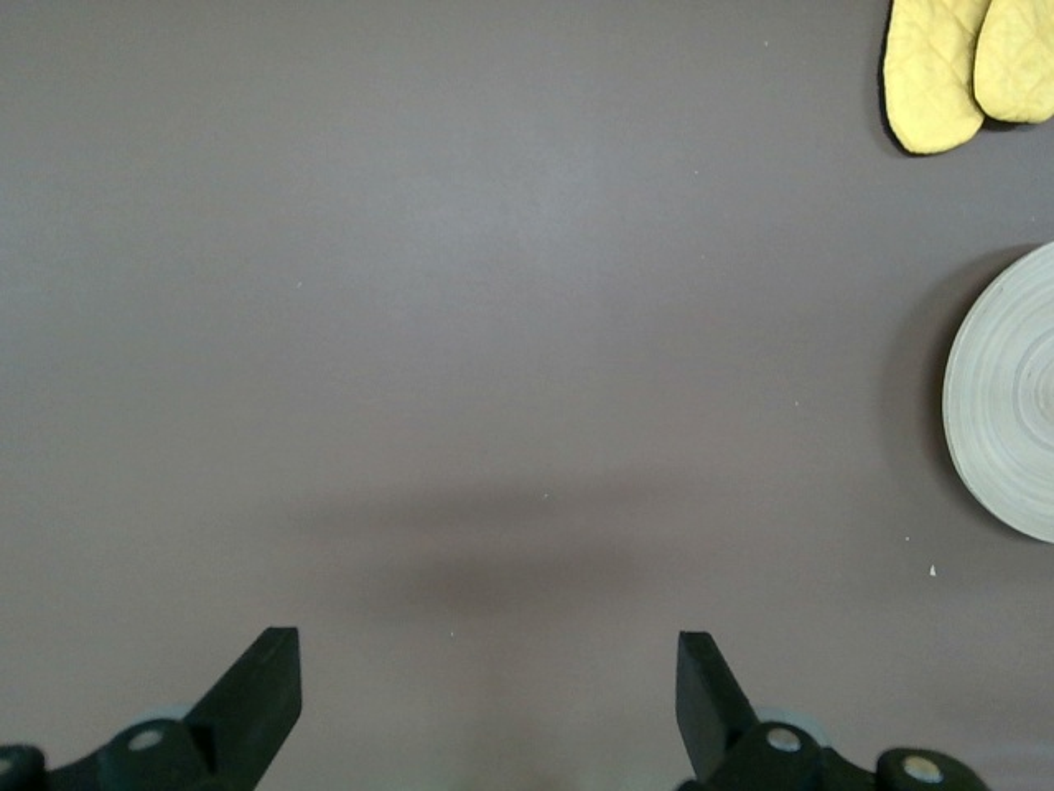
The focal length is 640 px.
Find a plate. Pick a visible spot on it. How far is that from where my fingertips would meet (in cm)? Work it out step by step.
Where the fingertips would meet: at (492, 643), depth ≈ 16.4 cm
Plate: at (1000, 361), depth ≈ 58.4 cm
Forward = object depth - fingertip depth = 58.4 - 16.4 = 42.0 cm
Right of the fingertips ≈ 44.3 cm
Down from the fingertips ≈ -10.0 cm
Total distance = sqrt(forward^2 + right^2 + down^2) = sqrt(42.0^2 + 44.3^2 + (-10.0)^2) = 61.9 cm
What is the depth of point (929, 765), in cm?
9.5
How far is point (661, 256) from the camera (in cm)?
58.0
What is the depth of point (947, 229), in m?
0.590
